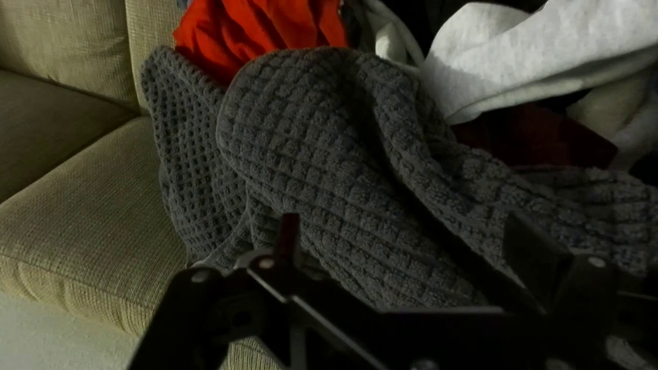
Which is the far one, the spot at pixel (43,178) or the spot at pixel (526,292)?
Of the spot at pixel (43,178) and the spot at pixel (526,292), the more distant from the viewpoint is the spot at pixel (43,178).
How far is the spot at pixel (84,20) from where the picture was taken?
The spot at pixel (84,20) lies at roughly 714mm from the camera.
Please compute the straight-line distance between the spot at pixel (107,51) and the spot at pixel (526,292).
The real-world distance between the spot at pixel (107,51) and the spot at pixel (526,292) is approximately 824mm.
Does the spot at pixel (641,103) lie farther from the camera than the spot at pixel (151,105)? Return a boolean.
False
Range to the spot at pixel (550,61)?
The spot at pixel (550,61) has a depth from the camera of 235mm.
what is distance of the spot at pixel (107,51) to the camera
The range from the camera to the spot at pixel (107,51) is 735mm.
